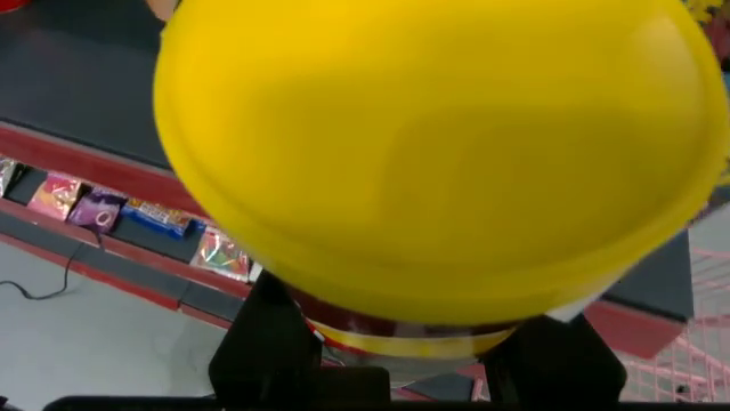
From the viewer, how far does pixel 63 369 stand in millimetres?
1147

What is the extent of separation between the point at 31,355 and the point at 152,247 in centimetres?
81.1

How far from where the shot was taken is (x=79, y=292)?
1.241 metres

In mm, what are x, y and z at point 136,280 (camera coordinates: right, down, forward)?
(-706, 231, 1168)

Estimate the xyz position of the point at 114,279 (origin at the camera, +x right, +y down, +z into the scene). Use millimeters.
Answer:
(-782, 230, 1180)

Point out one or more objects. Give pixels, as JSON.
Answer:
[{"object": "yellow lid", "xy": [434, 148]}]

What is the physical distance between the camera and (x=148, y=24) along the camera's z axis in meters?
0.484

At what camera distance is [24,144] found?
0.401 metres

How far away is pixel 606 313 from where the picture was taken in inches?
10.93

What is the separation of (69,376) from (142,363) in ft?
0.738

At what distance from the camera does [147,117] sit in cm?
39.4

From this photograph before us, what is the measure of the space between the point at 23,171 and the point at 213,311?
580 mm

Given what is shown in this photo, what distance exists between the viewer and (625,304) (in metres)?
0.270

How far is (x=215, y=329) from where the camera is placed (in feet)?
3.766

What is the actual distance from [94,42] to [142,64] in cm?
9.2

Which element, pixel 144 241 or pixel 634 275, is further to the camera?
pixel 144 241

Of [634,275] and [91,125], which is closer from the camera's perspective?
[634,275]
